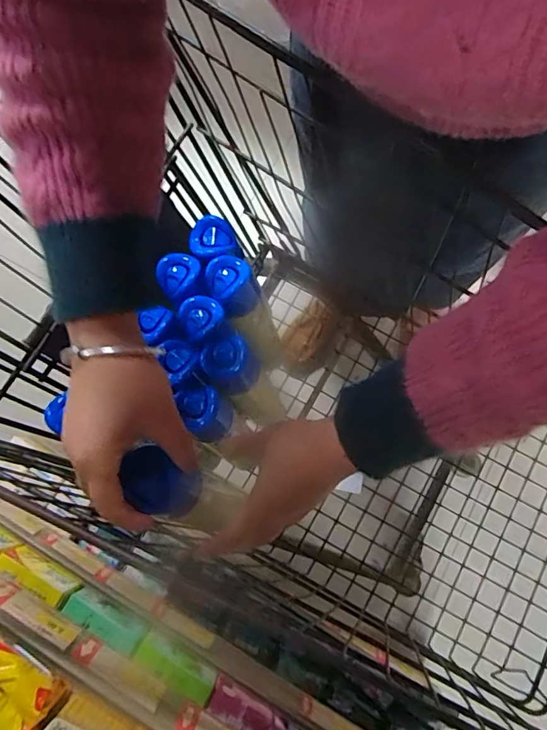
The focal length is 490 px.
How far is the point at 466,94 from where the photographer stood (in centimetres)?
21.5

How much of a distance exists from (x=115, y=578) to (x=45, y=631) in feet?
0.717

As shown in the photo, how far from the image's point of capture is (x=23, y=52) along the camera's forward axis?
10.18 inches

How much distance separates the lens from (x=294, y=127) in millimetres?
508

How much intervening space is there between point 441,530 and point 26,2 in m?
0.651

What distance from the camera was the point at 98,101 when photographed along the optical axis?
0.891ft

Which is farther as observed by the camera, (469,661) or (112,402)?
(469,661)

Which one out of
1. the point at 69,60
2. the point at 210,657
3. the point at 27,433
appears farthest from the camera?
the point at 210,657

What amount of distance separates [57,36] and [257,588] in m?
0.853

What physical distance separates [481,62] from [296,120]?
337 mm

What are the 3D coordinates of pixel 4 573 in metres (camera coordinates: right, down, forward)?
(-0.341, 0.264, 0.629)

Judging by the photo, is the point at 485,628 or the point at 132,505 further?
the point at 485,628

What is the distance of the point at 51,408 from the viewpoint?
19.45 inches

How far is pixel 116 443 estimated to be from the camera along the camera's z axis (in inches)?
12.19

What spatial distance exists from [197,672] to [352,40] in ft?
2.216

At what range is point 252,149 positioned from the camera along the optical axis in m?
0.544

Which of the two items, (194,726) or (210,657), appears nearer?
(194,726)

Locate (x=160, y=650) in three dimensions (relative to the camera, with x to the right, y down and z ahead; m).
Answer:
(-0.141, 0.354, 0.621)

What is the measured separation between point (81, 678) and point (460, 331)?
45.1cm

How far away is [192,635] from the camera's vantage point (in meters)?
0.679

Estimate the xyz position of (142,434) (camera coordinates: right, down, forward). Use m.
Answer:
(-0.084, 0.044, 0.317)

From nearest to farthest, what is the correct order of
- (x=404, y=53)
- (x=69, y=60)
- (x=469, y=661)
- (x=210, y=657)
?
(x=404, y=53)
(x=69, y=60)
(x=469, y=661)
(x=210, y=657)

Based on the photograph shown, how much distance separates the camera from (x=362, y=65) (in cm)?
22.5
